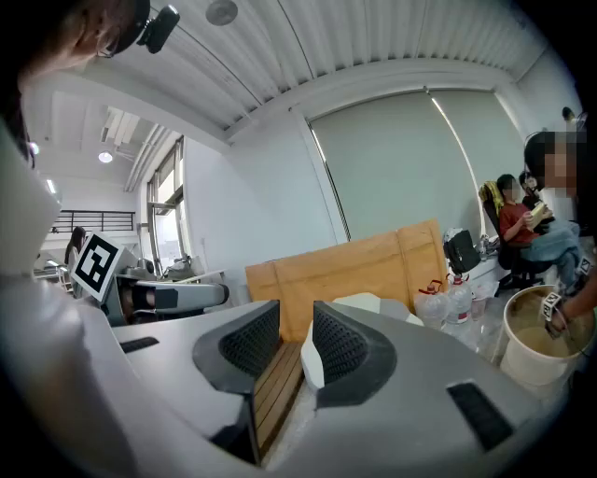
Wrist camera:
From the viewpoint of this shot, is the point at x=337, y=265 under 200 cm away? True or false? true
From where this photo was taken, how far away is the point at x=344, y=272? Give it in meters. around 1.199 m
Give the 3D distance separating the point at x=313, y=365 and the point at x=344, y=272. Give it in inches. around 30.3 in
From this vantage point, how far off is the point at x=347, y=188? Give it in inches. around 53.8 in
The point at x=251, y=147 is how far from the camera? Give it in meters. around 1.590 m
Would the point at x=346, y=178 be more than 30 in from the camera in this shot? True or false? true
